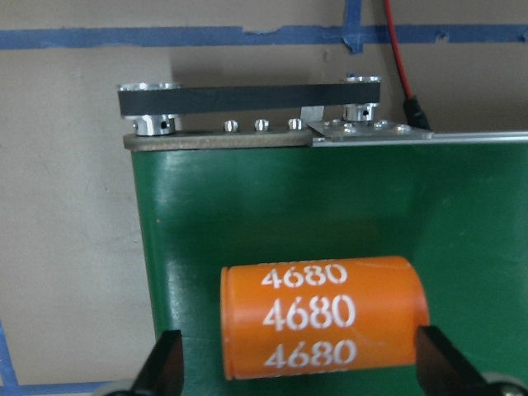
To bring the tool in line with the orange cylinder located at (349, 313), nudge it right.
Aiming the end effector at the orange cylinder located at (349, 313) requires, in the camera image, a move up.
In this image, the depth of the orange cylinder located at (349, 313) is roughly 16 centimetres.
